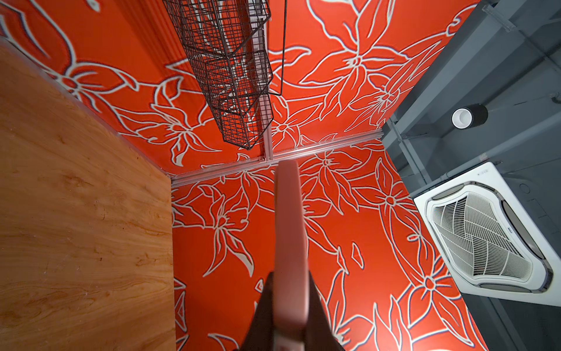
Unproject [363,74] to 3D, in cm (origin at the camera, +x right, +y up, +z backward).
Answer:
(23.3, 26.3, -58.8)

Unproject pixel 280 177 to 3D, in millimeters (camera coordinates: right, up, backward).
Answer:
(-2, -3, -85)

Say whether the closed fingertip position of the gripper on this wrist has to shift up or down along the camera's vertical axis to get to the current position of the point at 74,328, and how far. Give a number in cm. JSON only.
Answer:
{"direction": "down", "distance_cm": 18.1}

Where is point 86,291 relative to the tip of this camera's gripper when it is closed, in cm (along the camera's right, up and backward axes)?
(-34.0, -14.6, -24.4)

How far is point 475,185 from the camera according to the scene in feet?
5.397

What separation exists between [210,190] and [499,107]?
295.9cm

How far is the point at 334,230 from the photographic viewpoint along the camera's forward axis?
76.8 centimetres

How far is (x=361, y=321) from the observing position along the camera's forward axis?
655mm

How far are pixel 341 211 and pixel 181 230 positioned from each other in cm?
62.6

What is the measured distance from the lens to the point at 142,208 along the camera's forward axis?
53.8 cm

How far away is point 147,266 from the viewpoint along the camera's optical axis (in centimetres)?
50.7

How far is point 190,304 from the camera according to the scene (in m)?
0.661

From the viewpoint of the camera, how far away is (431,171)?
2.581 m

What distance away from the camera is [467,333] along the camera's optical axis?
0.648 m

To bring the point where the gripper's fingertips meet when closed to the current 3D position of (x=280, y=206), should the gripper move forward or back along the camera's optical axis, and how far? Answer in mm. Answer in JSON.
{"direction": "back", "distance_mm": 17}

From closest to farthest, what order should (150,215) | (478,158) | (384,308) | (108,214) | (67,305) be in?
1. (67,305)
2. (108,214)
3. (150,215)
4. (384,308)
5. (478,158)

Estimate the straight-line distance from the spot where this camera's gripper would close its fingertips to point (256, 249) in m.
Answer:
0.689

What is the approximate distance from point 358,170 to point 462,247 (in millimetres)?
1786

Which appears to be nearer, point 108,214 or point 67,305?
point 67,305

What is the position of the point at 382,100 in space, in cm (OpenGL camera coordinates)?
(36.5, 23.7, -73.5)

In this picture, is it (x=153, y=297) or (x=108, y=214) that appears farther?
(x=153, y=297)

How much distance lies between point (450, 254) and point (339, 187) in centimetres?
195.6

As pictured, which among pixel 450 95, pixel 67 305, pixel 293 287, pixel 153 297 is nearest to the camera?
pixel 293 287

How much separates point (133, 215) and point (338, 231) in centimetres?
65.9

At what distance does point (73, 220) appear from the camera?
0.341m

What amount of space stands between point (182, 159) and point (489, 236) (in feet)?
7.526
